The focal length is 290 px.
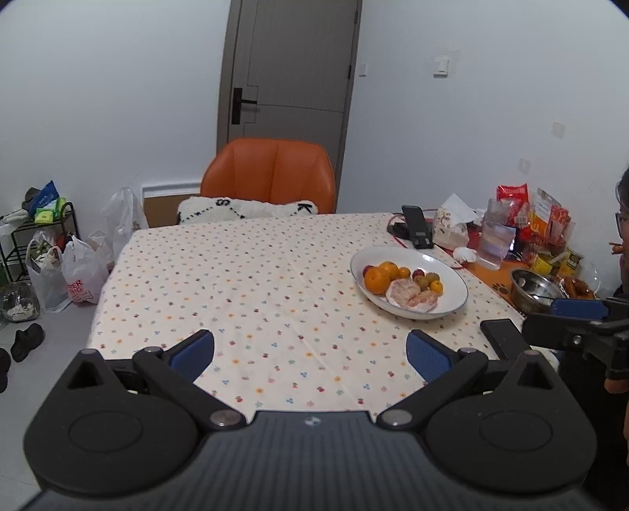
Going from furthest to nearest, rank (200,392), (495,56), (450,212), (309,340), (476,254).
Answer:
(495,56) → (450,212) → (476,254) → (309,340) → (200,392)

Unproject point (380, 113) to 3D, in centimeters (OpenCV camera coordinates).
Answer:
(41.0, -90.2, 156.9)

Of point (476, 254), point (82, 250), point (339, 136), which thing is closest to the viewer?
point (476, 254)

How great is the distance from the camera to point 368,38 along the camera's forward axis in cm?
150.3

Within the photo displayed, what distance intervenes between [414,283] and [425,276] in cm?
4.3

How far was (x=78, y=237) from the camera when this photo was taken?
60.07 inches

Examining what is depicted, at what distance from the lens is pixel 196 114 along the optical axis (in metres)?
1.535

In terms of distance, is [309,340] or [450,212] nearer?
[309,340]

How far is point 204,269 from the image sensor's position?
49.4cm

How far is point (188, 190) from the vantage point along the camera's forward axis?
5.590 feet

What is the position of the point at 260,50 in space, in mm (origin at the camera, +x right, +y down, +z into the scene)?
(-325, -1324, 1451)

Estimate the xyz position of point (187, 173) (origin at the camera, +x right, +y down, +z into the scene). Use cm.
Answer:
(-80.3, -57.0, 170.1)

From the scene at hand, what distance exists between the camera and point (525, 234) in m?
0.724

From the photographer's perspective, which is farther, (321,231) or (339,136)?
(339,136)

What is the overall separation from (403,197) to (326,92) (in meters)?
0.929

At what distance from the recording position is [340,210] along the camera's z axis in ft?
7.103

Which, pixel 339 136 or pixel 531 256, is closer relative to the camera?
pixel 531 256

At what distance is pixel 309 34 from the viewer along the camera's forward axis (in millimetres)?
1496

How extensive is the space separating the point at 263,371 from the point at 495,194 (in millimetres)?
1095

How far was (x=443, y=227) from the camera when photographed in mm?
677

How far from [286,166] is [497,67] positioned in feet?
3.164

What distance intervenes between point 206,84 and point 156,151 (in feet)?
1.697

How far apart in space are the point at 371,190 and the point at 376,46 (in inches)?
38.43
